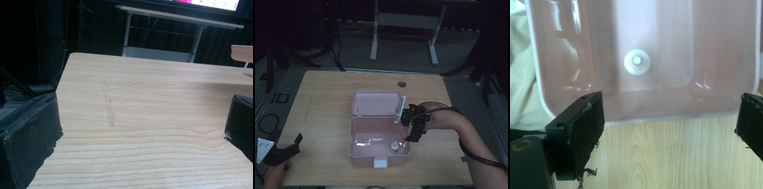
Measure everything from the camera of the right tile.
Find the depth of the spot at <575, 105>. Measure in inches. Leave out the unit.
3.3

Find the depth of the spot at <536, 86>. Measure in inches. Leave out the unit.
11.4

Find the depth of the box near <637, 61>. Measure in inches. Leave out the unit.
9.5

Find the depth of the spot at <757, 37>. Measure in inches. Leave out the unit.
4.7

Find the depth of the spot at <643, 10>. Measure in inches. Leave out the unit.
9.1

